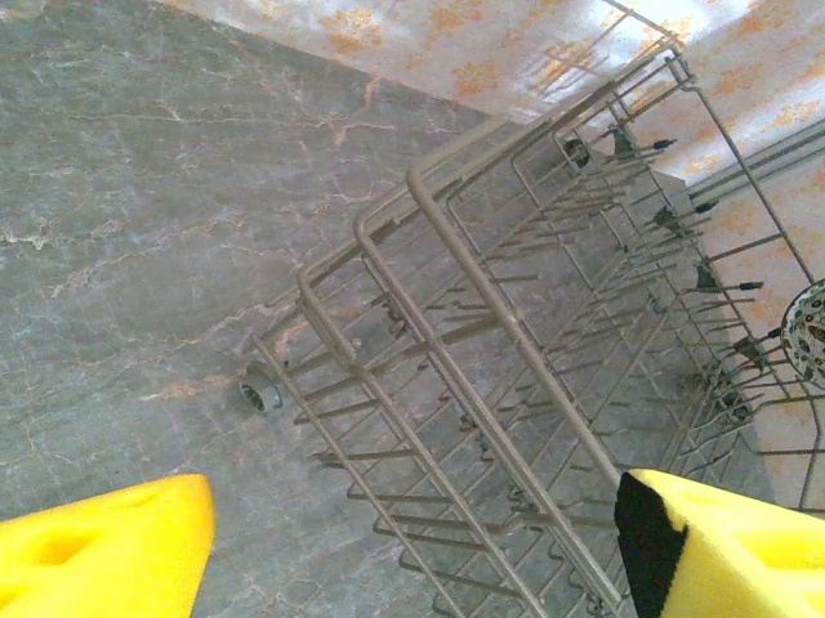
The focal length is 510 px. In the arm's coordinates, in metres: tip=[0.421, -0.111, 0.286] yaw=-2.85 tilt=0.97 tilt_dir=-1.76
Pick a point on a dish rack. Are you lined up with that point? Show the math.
Dish rack: at (428, 376)
Going straight down, the gripper lands at: (169, 505)
Gap right in the picture ≈ 0.189 m
Gap up in the picture ≈ 0.103 m
Picture right, in the arm's axes = (cos(yaw), sin(yaw)) = (cos(-2.85), sin(-2.85)) = (-0.958, -0.287)
Picture up, in the arm's axes = (-sin(yaw), cos(yaw)) = (0.287, -0.958)
Move = gap right × picture right + gap up × picture up = 0.189 × (-0.958, -0.287) + 0.103 × (0.287, -0.958) = (-0.152, -0.153) m
Goal = tip + move = (0.421, -0.111) + (-0.152, -0.153) = (0.269, -0.264) m
Distance to move = √((-0.152)² + (-0.153)²) = 0.216 m
Lined up (within 0.02 m)? 0.216 ≥ 0.02, so no
